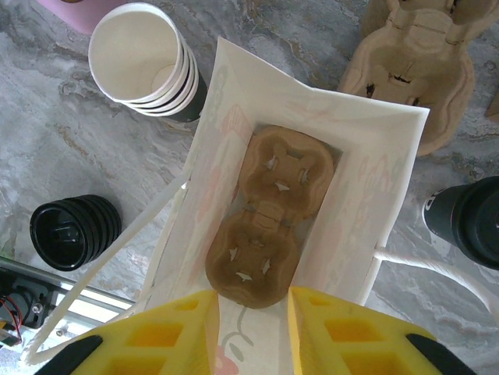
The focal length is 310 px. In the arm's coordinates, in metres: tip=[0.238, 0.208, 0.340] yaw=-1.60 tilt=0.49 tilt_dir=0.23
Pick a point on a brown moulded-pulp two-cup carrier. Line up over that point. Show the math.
Brown moulded-pulp two-cup carrier: at (269, 215)
Where the gripper would land: (284, 222)
Offset right in the picture ~ -0.018 m
Offset up in the picture ~ 0.010 m
Picture right, in the arm's axes = (cos(yaw), sin(yaw)) = (cos(-1.60), sin(-1.60)) = (-0.029, -1.000)
Picture up, in the arm's axes = (-sin(yaw), cos(yaw)) = (1.000, -0.029)
Move = offset right * picture right + offset up * picture up = -0.018 * (-0.029, -1.000) + 0.010 * (1.000, -0.029) = (0.011, 0.018) m
Target = tip + move = (0.238, 0.208) + (0.011, 0.018) = (0.249, 0.226) m
Length of the move = sqrt(0.011**2 + 0.018**2) = 0.021 m
Already lined up (within 0.02 m)? 0.021 >= 0.02, so no
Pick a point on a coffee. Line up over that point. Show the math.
Coffee: at (468, 223)
Where the gripper would land: (284, 222)
Offset right in the picture ~ 0.173 m
Offset up in the picture ~ 0.005 m
Picture right, in the arm's axes = (cos(yaw), sin(yaw)) = (cos(-1.60), sin(-1.60)) = (-0.029, -1.000)
Picture up, in the arm's axes = (-sin(yaw), cos(yaw)) = (1.000, -0.029)
Move = offset right * picture right + offset up * picture up = 0.173 * (-0.029, -1.000) + 0.005 * (1.000, -0.029) = (0.000, -0.173) m
Target = tip + move = (0.238, 0.208) + (0.000, -0.173) = (0.238, 0.035) m
Length of the move = sqrt(0.000**2 + (-0.173)**2) = 0.173 m
Already lined up (within 0.02 m)? 0.173 >= 0.02, so no
